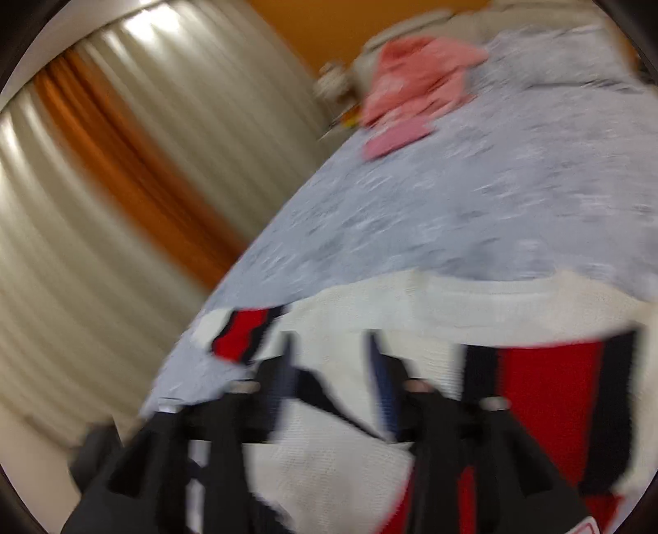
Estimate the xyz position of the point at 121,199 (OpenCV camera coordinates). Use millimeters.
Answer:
(-1059, -399, 931)

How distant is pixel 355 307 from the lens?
379mm

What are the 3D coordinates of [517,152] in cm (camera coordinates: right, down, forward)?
(39.7, -26.6, 38.4)

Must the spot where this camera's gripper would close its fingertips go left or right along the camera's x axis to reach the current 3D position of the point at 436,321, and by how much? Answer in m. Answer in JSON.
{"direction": "right", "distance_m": 0.126}

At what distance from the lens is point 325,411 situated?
0.285 meters

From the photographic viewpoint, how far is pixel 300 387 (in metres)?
0.329

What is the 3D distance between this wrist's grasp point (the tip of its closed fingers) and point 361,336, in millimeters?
216

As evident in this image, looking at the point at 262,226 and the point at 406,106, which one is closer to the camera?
the point at 406,106

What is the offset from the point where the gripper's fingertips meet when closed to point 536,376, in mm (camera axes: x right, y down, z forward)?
(194, 57, 39)

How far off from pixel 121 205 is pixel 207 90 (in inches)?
35.61

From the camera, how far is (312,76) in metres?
1.692

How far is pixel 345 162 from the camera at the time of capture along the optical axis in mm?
906

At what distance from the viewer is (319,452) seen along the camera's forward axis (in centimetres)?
24.8

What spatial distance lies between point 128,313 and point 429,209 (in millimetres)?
1433

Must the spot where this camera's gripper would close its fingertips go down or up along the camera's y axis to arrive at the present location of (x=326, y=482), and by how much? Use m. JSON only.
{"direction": "down", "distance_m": 0.189}

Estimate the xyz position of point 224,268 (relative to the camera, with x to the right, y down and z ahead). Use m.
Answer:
(-0.598, -0.053, 1.373)

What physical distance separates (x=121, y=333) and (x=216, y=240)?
77.5cm

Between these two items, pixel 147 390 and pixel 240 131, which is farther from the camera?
pixel 240 131

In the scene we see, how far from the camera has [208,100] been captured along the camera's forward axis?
1.189 m

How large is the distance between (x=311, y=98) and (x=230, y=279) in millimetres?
1792

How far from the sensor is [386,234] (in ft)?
1.500

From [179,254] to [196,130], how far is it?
2.485 feet

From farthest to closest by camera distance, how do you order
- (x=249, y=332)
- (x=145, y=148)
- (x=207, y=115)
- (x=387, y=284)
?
(x=207, y=115) → (x=145, y=148) → (x=249, y=332) → (x=387, y=284)

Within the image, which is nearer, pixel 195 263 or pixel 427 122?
pixel 427 122

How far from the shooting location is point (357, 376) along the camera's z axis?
297 millimetres

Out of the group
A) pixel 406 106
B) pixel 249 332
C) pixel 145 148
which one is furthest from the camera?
pixel 145 148

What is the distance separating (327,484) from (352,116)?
189.6 cm
